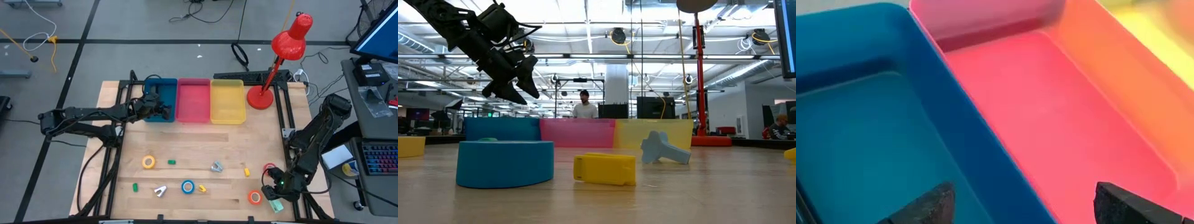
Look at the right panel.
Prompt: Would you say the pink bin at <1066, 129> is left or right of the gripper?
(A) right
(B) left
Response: A

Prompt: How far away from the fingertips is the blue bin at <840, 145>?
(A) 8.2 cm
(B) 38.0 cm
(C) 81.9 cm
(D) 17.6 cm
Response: D

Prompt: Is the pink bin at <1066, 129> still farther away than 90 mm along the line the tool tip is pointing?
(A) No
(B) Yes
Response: B

